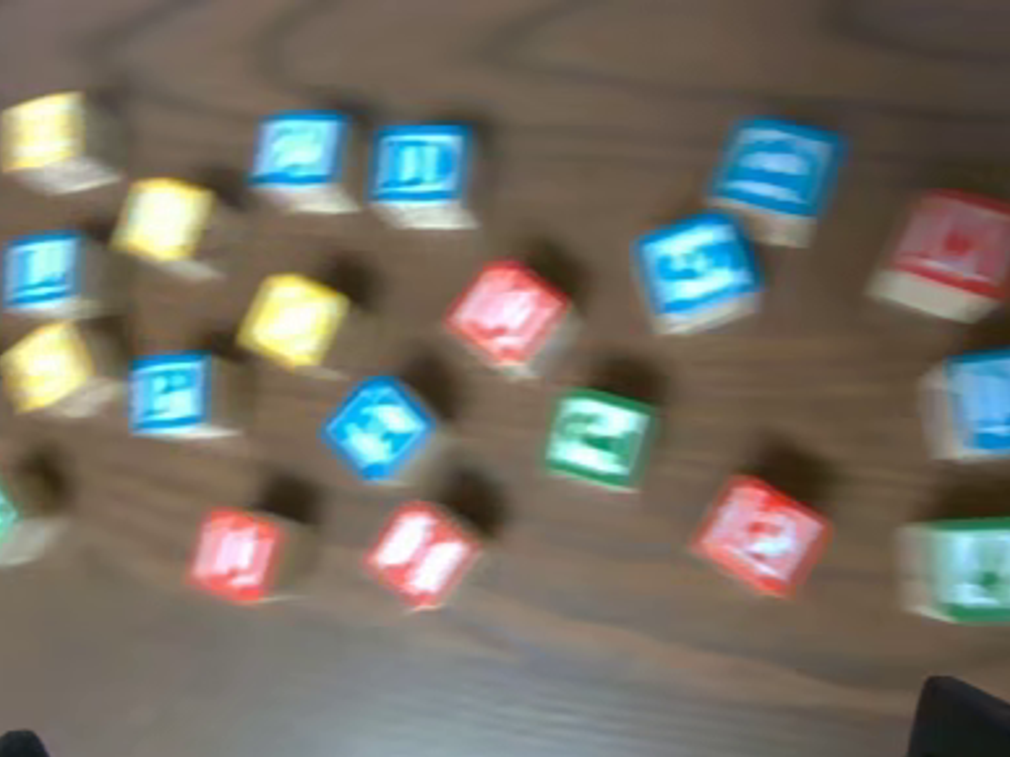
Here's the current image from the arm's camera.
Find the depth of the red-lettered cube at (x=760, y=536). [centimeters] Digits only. 27.6
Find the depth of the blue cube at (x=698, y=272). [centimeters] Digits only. 28.8
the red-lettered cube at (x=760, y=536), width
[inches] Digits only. 1.3
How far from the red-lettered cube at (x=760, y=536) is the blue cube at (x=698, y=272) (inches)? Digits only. 3.6
